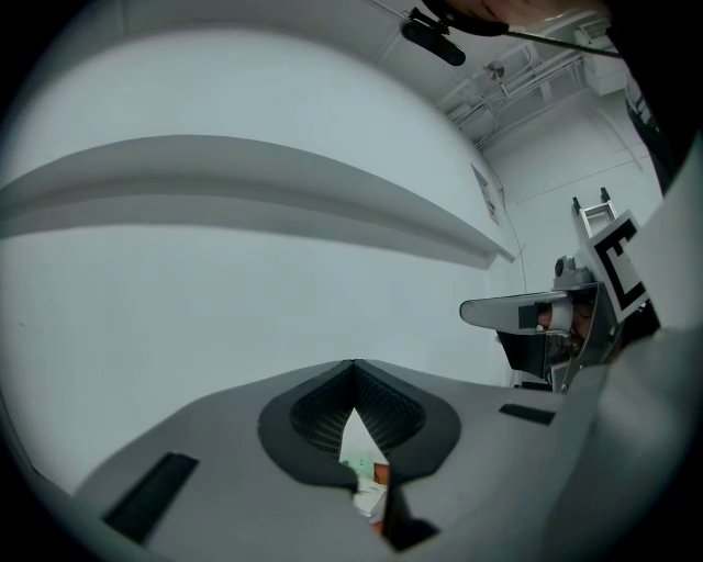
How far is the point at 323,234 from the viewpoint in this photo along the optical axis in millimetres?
521

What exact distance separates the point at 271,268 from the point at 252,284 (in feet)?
0.228

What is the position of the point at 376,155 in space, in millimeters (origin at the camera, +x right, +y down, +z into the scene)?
(76, -413, 469)

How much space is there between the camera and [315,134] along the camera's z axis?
1.200 ft

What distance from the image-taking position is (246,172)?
389mm

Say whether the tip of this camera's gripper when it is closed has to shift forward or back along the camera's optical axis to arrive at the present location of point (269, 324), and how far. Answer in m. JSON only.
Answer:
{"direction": "forward", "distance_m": 0.293}

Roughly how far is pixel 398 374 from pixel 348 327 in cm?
43.9

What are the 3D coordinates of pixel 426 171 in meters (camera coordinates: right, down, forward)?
(0.324, -0.478, 0.619)

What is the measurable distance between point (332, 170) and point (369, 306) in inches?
17.57

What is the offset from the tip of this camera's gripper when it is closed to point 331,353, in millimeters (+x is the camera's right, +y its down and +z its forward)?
(-73, 168, 358)

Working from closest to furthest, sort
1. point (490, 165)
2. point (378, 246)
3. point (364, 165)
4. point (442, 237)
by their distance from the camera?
point (364, 165) → point (378, 246) → point (442, 237) → point (490, 165)

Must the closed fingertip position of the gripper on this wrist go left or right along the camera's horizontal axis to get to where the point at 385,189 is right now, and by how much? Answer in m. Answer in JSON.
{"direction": "right", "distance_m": 0.101}

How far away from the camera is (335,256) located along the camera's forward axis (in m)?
0.529

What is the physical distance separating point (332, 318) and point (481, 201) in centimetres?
137.3

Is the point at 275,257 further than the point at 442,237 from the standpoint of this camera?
No

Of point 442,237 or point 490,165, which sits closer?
point 442,237

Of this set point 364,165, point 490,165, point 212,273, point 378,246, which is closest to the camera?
point 212,273

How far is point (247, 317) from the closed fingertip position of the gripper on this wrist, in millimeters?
390

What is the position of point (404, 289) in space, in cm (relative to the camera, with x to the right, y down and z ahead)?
(20.9, 3.8, 65.2)

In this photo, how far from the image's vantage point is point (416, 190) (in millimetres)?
544

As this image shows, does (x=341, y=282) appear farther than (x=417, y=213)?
No

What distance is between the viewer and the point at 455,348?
77.8 cm

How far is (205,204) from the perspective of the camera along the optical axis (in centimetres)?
35.7

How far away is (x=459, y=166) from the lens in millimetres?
920

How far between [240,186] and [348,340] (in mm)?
592

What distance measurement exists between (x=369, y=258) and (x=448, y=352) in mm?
644

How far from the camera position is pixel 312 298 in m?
0.471
